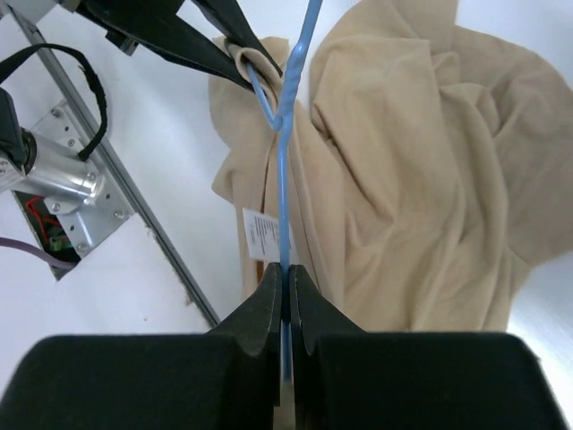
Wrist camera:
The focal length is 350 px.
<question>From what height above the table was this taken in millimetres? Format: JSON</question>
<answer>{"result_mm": 355}</answer>
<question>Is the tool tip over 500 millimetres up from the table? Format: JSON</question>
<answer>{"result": false}</answer>
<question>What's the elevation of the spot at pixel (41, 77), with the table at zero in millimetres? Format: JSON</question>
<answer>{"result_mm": 0}</answer>
